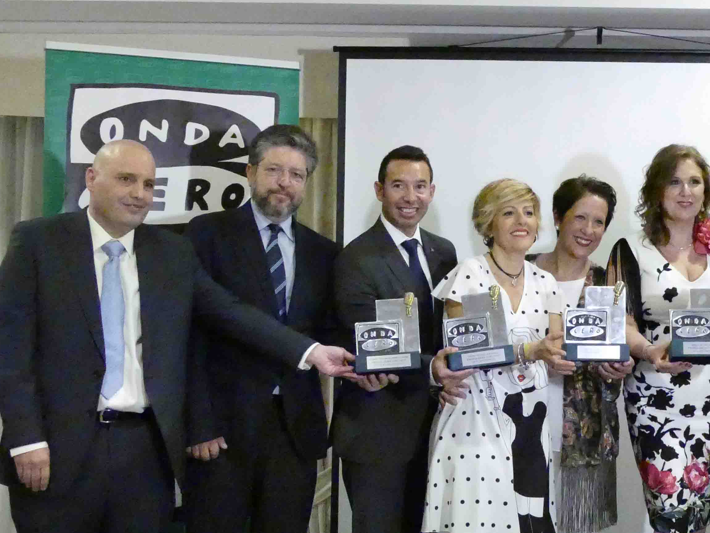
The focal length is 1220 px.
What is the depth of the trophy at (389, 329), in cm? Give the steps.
Endpoints: (389, 299), (389, 372)
True size ~ 20.9 cm
Size in the image = 372 - 299 = 73 px
Depth = focal length * true size / size in the image = 1220 * 20.9 / 73 = 349.3 cm
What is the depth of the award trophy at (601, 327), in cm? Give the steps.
Endpoints: (596, 285), (596, 362)
True size ~ 22.4 cm
Size in the image = 362 - 285 = 77 px
Depth = focal length * true size / size in the image = 1220 * 22.4 / 77 = 354.9 cm
